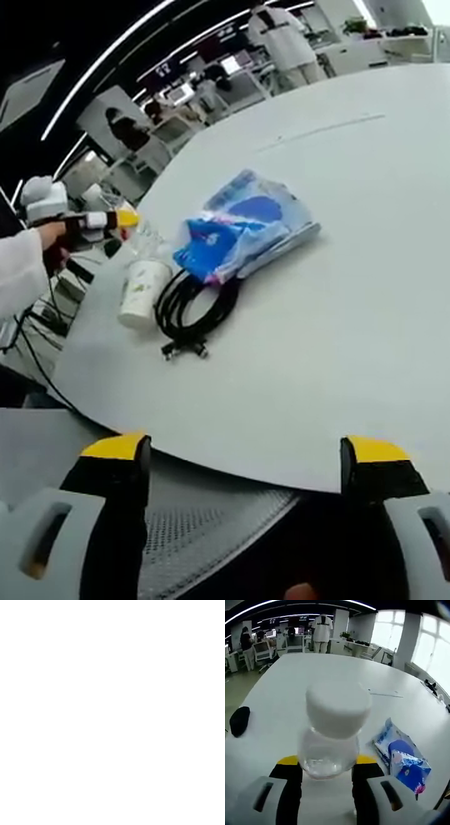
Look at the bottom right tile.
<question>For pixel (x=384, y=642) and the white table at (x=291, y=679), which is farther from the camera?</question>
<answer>Pixel (x=384, y=642)</answer>
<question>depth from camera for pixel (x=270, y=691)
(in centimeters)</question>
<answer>29.9 centimeters</answer>
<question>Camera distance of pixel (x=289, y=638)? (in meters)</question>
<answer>1.547 meters</answer>
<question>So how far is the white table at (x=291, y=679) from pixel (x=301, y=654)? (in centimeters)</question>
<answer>47.0 centimeters</answer>
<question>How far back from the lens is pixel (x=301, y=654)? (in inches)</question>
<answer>26.8 inches</answer>
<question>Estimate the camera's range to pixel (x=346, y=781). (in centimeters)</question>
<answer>16.0 centimeters</answer>
